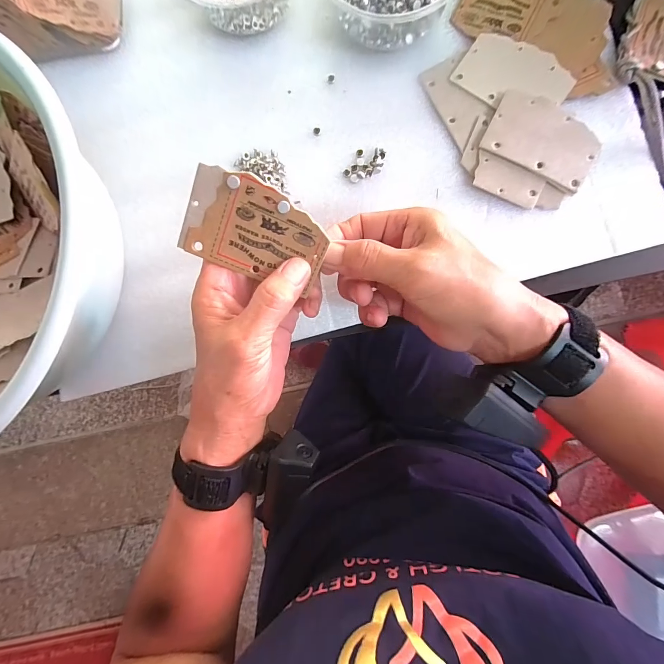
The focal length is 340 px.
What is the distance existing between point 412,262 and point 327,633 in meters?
0.214

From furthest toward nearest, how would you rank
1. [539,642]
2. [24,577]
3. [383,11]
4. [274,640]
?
[24,577]
[383,11]
[274,640]
[539,642]

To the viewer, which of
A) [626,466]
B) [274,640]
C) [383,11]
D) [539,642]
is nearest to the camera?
[539,642]

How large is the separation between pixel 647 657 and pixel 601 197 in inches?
11.28

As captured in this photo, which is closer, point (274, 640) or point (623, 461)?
point (274, 640)

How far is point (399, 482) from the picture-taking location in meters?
0.339

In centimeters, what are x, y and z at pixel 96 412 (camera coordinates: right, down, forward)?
(-75.8, 25.9, 108.8)

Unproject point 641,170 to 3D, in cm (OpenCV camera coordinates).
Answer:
(24.5, -12.8, 26.7)

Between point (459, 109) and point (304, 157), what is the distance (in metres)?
0.133

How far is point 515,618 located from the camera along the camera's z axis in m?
0.179

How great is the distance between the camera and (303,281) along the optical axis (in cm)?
20.6

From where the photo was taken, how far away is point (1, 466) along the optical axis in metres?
1.092

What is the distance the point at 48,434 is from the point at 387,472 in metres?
1.247

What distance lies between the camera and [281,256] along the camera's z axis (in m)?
0.209

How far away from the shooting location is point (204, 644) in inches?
9.86

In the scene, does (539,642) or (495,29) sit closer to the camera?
(539,642)

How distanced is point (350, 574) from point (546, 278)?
0.268m

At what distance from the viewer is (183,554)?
236 mm

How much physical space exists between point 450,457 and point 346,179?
0.302m

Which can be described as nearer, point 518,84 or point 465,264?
point 465,264

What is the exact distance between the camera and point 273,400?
239mm

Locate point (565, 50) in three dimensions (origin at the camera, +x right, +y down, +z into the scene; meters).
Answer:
(0.187, -0.225, 0.271)

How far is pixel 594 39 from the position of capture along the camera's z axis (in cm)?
26.8
